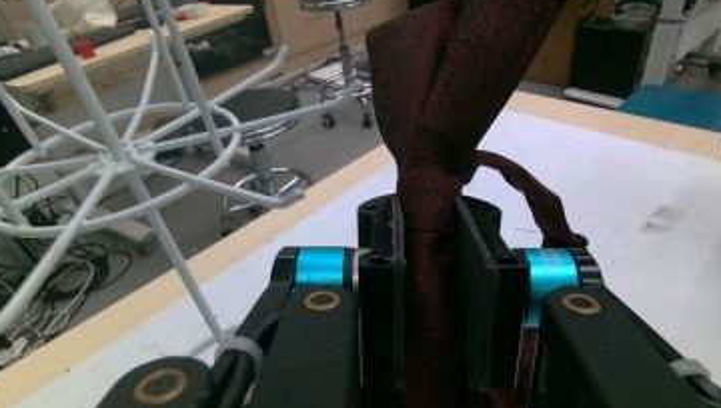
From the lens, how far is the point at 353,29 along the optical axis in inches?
121.85

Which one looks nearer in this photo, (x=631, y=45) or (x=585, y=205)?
(x=585, y=205)

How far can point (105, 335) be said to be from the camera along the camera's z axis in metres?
0.413

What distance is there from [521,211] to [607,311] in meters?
0.401

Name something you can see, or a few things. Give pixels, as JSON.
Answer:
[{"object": "tie", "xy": [449, 103]}]

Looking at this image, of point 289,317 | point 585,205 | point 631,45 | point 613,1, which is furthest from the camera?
point 613,1

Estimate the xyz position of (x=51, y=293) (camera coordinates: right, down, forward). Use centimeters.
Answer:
(-101.3, 29.4, 146.6)

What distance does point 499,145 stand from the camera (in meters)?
0.558

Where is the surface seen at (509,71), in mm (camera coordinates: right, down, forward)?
(30, -27, 87)

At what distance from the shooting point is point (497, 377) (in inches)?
2.94

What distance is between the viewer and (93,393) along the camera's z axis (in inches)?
13.29

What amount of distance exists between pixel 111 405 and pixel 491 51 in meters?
0.085

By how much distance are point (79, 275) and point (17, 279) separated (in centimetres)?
16.4

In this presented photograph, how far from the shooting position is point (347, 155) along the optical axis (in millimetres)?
2012

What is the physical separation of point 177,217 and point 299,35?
5.287 ft

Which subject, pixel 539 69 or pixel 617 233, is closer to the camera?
pixel 617 233

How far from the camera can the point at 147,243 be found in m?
1.615

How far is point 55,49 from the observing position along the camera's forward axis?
0.163 m
